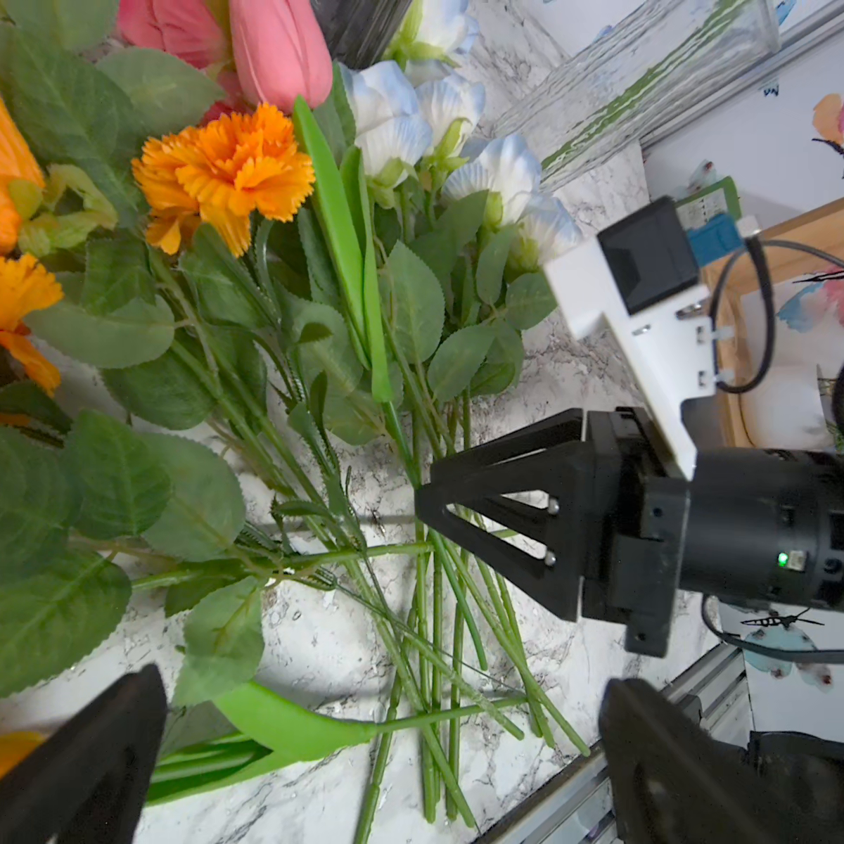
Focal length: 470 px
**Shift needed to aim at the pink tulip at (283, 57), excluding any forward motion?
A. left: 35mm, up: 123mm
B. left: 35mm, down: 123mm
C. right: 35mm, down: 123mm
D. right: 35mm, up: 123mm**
A

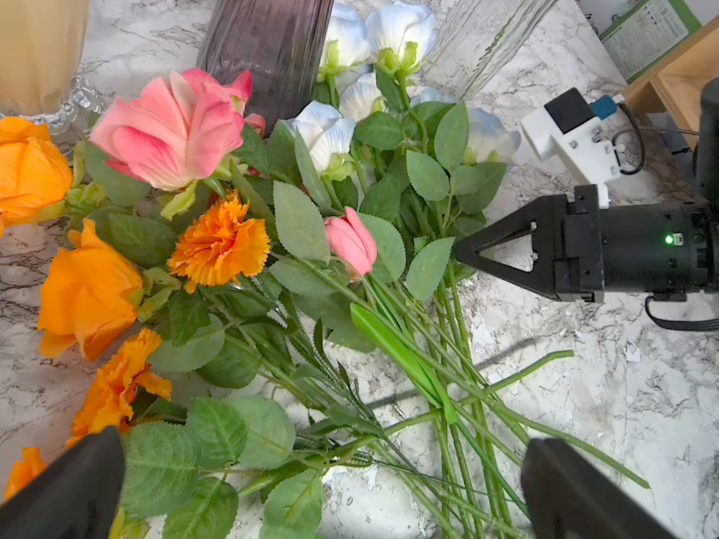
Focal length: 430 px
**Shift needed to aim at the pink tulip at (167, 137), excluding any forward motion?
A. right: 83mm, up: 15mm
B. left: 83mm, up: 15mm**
B

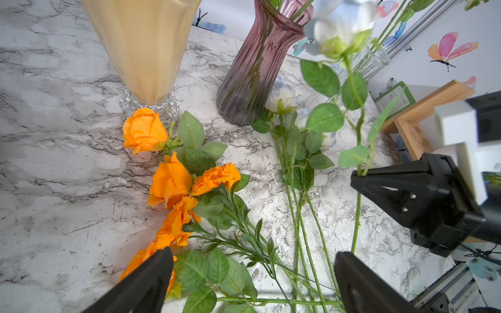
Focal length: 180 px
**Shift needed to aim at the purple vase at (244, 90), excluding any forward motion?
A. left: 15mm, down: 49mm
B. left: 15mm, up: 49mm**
B

